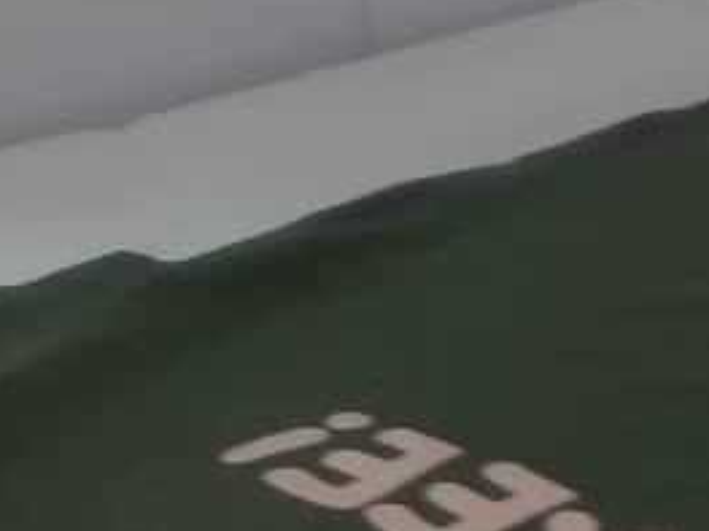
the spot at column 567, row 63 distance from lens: 104.6cm
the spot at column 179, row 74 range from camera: 105.3cm
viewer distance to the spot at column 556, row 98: 95.4cm
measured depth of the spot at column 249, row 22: 108.1cm
